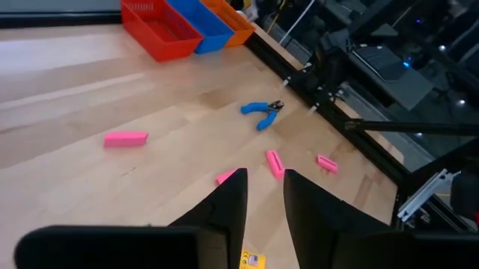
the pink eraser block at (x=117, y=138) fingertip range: 12 in.
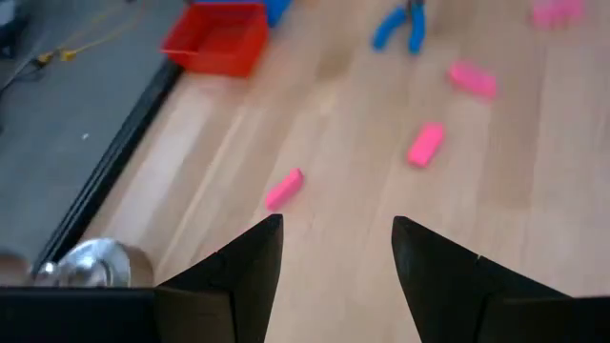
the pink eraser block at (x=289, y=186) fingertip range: 10 in.
